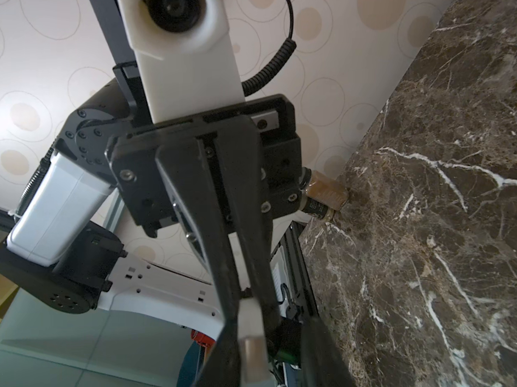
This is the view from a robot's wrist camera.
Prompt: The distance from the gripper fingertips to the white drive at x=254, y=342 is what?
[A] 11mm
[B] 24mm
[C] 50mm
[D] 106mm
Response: [A] 11mm

